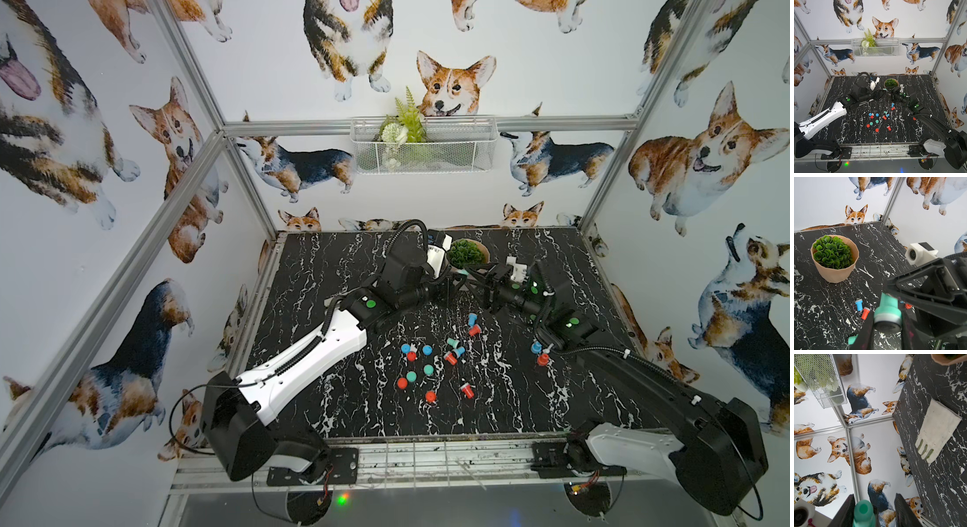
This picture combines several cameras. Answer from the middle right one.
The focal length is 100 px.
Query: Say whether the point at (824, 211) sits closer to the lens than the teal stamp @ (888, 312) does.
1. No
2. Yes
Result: 1
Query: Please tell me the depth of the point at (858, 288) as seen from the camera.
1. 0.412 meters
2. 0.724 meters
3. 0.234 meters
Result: 1
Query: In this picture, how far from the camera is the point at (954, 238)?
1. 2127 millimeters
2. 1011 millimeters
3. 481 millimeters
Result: 3
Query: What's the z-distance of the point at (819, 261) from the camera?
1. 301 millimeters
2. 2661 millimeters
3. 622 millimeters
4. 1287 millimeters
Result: 1
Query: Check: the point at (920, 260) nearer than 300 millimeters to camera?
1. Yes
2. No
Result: 1
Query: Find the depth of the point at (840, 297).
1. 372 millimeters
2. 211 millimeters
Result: 1
